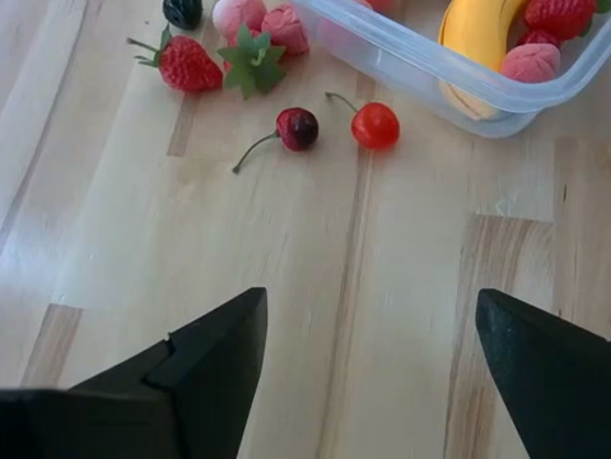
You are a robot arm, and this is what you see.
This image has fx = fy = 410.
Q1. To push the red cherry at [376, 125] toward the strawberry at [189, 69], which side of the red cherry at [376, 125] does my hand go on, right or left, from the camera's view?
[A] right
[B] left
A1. A

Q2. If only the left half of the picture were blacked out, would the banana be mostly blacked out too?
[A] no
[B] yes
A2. A

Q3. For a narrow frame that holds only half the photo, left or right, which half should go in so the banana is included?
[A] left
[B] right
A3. B

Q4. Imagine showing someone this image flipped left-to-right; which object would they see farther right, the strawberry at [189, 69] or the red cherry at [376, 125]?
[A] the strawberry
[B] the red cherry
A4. A

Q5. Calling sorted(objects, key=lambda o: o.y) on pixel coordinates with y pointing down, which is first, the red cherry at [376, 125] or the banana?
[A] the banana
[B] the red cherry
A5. A

